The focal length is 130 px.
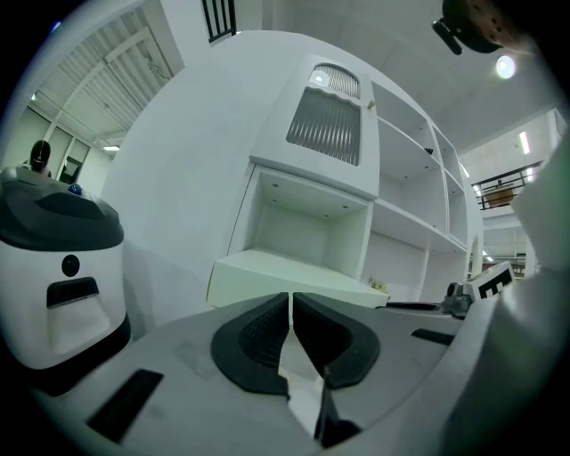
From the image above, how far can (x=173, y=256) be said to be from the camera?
1.390 feet

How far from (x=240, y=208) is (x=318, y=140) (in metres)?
0.23

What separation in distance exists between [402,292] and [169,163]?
1.29 m

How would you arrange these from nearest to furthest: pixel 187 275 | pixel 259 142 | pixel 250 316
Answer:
pixel 250 316
pixel 259 142
pixel 187 275

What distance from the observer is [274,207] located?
478mm

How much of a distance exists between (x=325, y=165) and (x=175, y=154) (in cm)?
66.5

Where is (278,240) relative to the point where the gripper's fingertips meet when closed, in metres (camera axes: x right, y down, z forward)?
(-0.038, -0.005, 0.362)

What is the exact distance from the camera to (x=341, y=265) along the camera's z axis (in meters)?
0.33

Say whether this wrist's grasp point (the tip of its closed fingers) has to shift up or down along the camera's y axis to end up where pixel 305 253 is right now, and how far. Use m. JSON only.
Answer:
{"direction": "down", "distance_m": 0.041}

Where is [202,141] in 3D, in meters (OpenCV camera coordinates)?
(-0.378, -0.387, 0.484)

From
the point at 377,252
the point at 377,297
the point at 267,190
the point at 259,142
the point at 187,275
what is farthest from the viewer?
the point at 377,252

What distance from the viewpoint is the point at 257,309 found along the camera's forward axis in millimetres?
77

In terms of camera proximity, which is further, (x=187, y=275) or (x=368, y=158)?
(x=187, y=275)

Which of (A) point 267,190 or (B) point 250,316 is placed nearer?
(B) point 250,316

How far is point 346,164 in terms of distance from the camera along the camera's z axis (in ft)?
0.87

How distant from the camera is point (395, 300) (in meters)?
0.52

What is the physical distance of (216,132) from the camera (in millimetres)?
493

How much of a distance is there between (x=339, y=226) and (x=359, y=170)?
0.18m

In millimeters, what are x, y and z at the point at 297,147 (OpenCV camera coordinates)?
(23, -167, 256)

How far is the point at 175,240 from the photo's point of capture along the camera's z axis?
432 mm

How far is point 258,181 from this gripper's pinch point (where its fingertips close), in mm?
225

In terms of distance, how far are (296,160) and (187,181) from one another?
47.7cm

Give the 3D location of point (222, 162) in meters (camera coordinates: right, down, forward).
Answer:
(-0.259, -0.260, 0.478)

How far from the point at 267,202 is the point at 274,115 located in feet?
0.89

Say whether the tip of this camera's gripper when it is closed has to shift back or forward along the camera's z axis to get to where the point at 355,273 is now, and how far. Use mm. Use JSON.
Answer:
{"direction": "forward", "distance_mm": 150}

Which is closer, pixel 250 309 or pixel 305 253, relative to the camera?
pixel 250 309

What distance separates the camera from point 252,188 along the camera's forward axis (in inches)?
9.97
